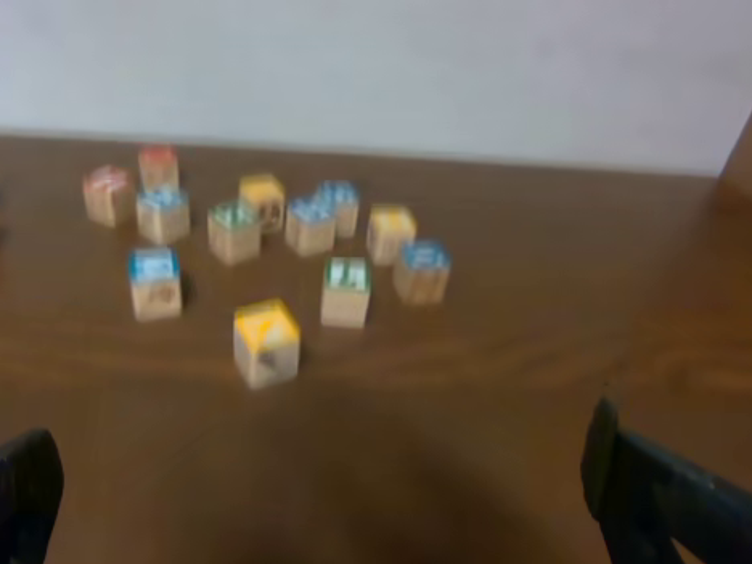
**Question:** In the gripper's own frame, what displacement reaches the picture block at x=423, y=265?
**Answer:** 0.073 m to the right, then 0.067 m down, then 0.266 m forward

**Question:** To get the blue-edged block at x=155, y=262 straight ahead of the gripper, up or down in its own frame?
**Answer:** down

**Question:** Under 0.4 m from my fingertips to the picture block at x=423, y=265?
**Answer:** yep

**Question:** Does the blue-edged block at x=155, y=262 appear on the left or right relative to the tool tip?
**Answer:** left

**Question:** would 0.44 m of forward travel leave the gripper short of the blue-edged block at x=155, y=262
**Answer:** nope

